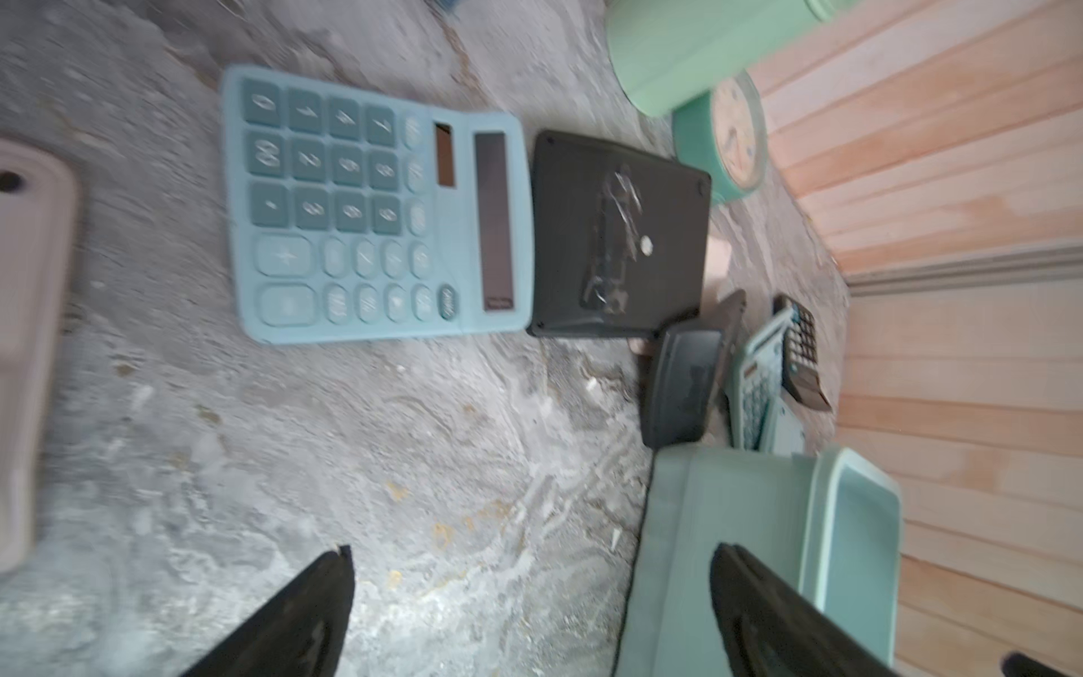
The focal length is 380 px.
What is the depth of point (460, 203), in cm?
21.3
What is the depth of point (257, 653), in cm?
6.1
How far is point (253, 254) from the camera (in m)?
0.170
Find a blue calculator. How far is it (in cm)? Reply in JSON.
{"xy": [381, 215], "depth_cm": 19.4}
